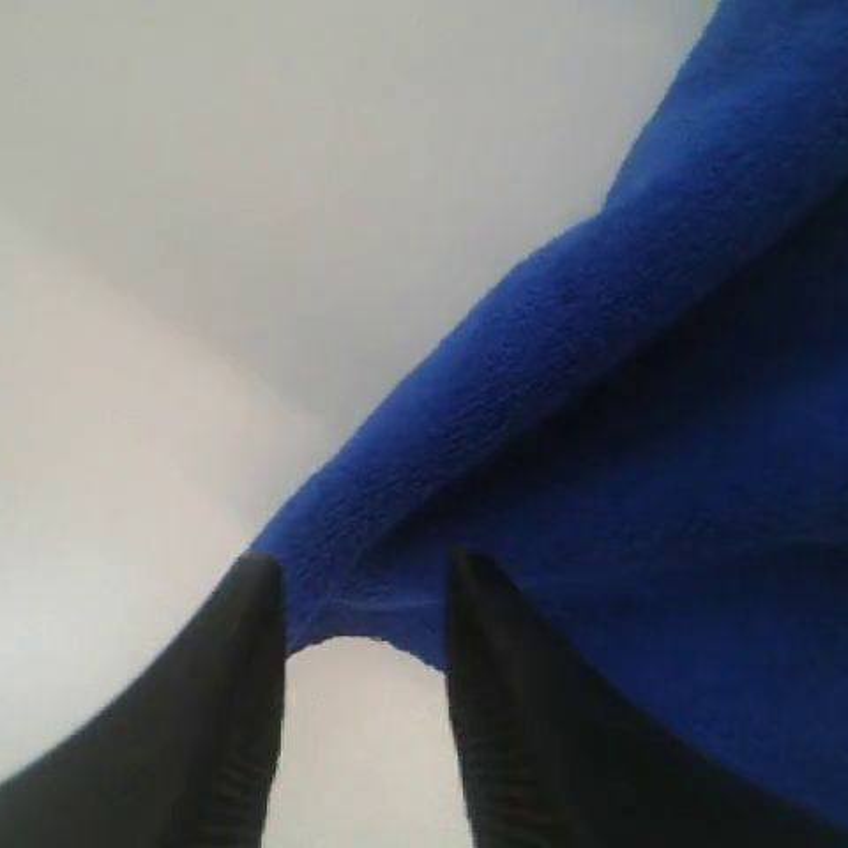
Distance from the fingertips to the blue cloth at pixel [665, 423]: 5.7 centimeters.
